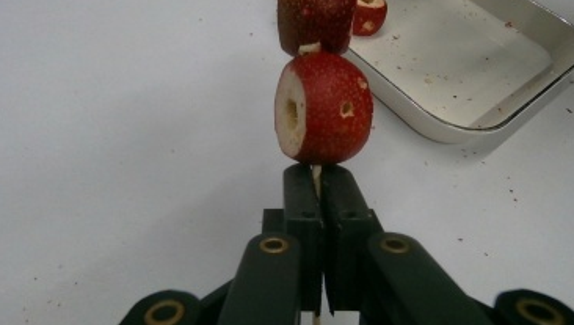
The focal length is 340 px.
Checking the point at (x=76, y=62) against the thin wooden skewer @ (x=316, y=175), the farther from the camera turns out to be the point at (x=76, y=62).
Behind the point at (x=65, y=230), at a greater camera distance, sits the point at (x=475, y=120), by 6 cm.
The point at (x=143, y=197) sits 14 cm from the camera.
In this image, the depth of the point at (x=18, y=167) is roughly 14 cm.
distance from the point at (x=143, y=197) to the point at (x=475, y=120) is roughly 17 cm
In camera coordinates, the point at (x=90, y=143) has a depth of 15 cm.
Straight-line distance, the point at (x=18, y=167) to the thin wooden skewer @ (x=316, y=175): 13 cm.
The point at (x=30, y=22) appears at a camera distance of 19 cm.
